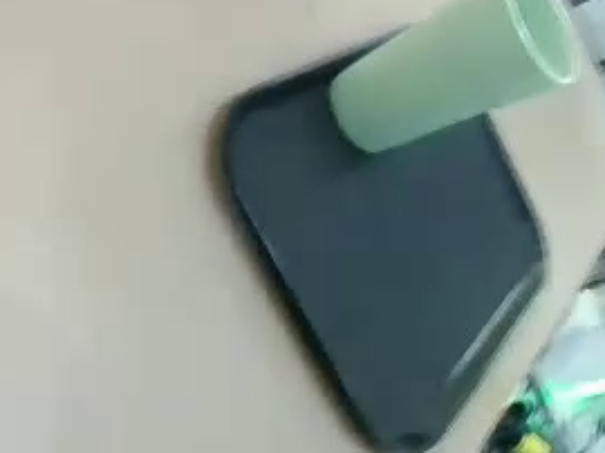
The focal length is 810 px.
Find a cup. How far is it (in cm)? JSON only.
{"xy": [496, 50], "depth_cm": 47.9}
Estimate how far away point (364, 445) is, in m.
0.50
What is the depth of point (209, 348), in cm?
42.5
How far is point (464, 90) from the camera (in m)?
0.51
